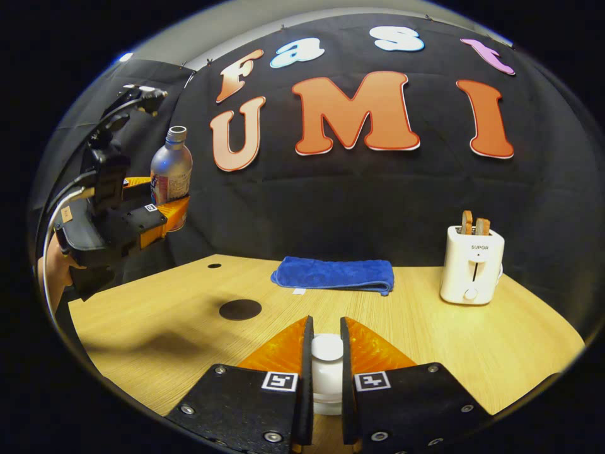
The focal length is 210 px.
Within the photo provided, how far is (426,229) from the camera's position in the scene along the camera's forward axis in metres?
0.487

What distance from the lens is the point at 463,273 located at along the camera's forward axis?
28.2 cm

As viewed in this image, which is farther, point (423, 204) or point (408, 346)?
point (423, 204)

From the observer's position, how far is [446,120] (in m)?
0.370

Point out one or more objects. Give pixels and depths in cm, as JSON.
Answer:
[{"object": "black cloth wall", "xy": [322, 209], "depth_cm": 60.2}, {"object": "light wooden tabletop", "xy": [437, 333], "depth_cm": 23.1}, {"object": "folded blue cloth", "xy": [333, 274], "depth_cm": 52.0}, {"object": "cream toaster", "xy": [472, 265], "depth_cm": 26.7}]

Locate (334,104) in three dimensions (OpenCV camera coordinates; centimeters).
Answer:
(8.5, -41.8, 49.4)

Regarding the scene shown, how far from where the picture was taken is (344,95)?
47.5 cm

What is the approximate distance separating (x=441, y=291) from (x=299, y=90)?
0.765m

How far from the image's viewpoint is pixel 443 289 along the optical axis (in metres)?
0.329

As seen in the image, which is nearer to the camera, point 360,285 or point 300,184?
point 360,285

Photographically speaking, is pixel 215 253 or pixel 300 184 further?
pixel 215 253

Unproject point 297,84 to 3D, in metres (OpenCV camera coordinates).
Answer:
(-0.033, -0.544, 0.521)

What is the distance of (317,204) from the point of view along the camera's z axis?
60.5 cm

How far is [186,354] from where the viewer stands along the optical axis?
0.753ft

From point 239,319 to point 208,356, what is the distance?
4.98 inches

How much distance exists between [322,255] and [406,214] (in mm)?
300

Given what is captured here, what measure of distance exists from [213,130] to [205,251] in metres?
0.618

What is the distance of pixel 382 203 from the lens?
524 mm
